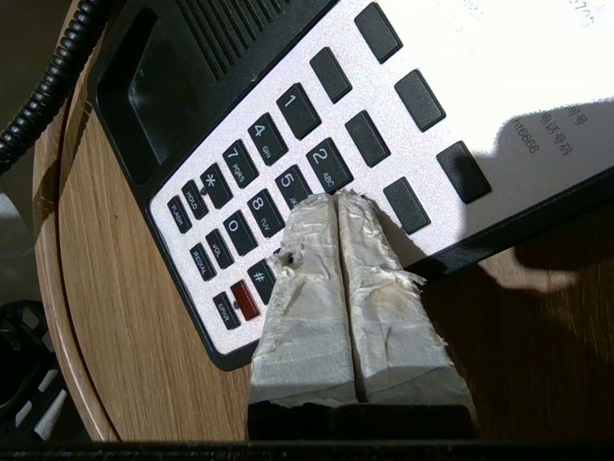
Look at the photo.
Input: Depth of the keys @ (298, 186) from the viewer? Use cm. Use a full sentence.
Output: Looking through the camera, the keys @ (298, 186) is about 13.2 centimeters away.
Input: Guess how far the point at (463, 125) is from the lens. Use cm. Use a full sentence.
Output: The range from the camera to the point at (463, 125) is 10.4 centimeters.
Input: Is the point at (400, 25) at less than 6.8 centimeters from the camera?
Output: No
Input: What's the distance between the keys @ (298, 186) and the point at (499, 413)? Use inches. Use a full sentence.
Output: In the real scene, the keys @ (298, 186) and the point at (499, 413) are separated by 4.5 inches, point to point.
